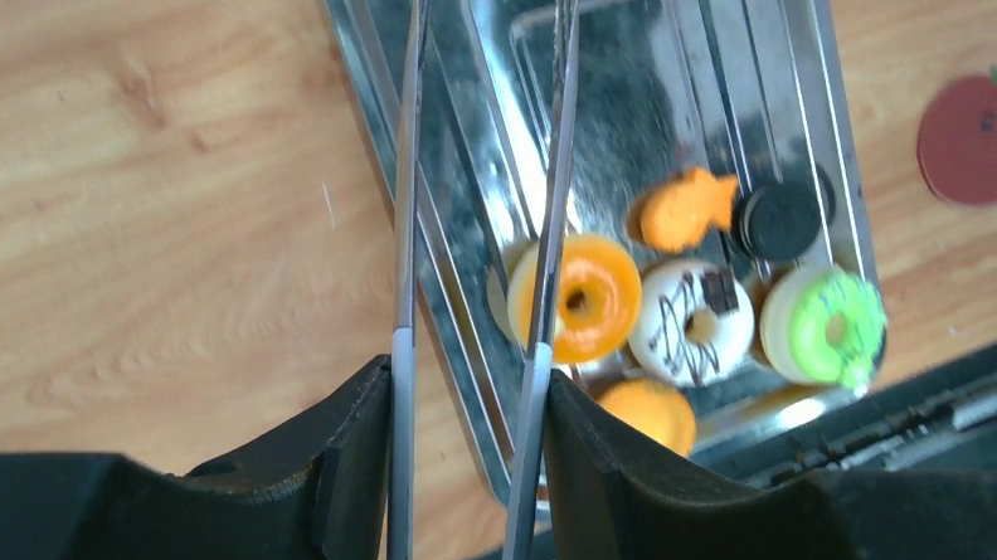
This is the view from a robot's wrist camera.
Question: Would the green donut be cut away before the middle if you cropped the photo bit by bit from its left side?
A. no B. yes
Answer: A

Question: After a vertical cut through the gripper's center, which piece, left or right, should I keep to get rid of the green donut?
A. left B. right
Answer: A

